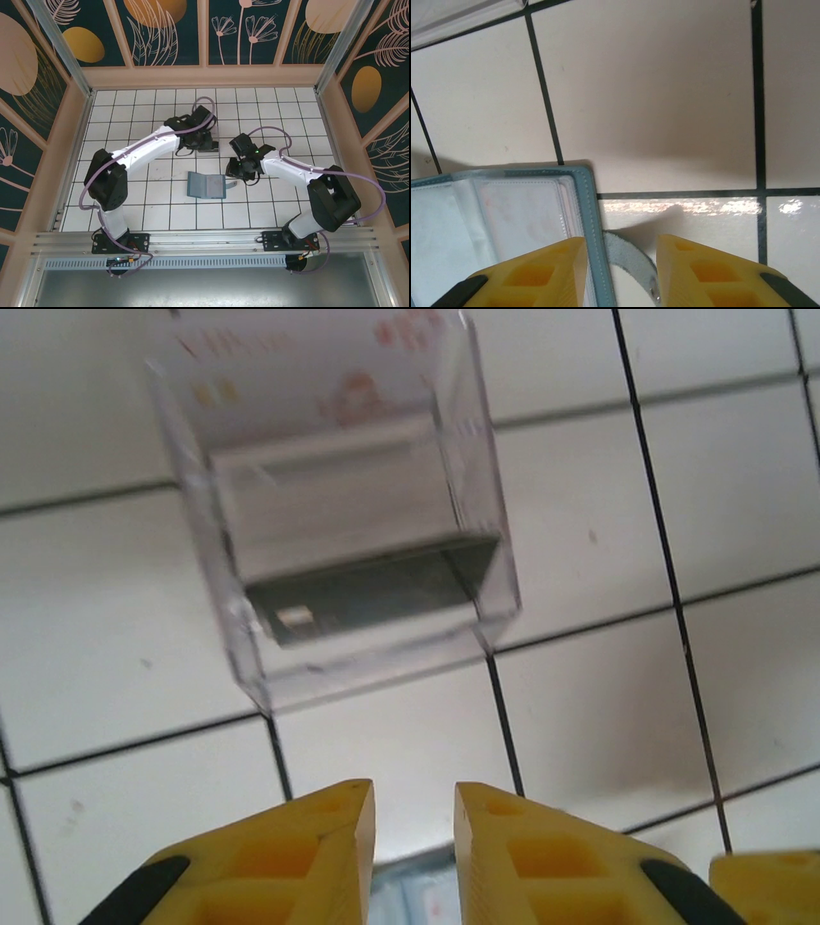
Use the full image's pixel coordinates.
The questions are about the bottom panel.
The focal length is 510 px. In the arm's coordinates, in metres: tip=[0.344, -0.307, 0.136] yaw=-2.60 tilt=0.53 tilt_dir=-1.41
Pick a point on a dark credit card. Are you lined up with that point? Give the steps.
Dark credit card: pixel (372, 585)
Going straight down, the gripper lands at: (348, 708)
Error right in the picture ~ 0.004 m
Error up in the picture ~ 0.049 m
Picture right, in the arm's axes = (cos(yaw), sin(yaw)) = (cos(-2.60), sin(-2.60)) = (-0.857, -0.516)
Picture up, in the arm's axes = (-sin(yaw), cos(yaw)) = (0.516, -0.857)
Move = error right * picture right + error up * picture up = 0.004 * (-0.857, -0.516) + 0.049 * (0.516, -0.857) = (0.022, -0.044) m
Target = tip + move = (0.344, -0.307) + (0.022, -0.044) = (0.366, -0.351) m
Length of the move = sqrt(0.022**2 + (-0.044)**2) = 0.049 m
Lined up (within 0.02 m)? 0.049 >= 0.02, so no
